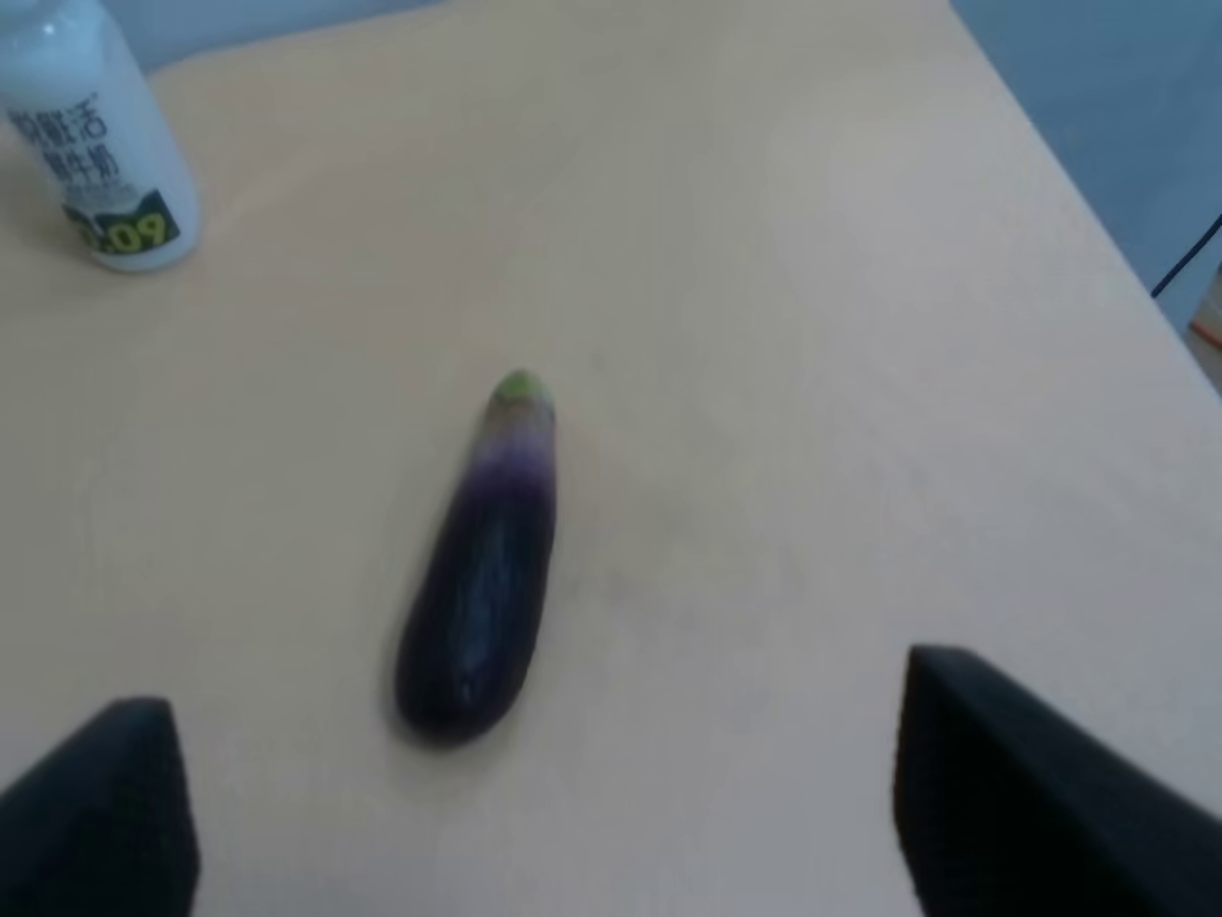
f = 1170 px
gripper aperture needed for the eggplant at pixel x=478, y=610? 1.6 inches
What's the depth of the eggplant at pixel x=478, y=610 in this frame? 15.3 inches
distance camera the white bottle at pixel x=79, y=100 17.9 inches
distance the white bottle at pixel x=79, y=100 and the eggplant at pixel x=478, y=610 10.1 inches
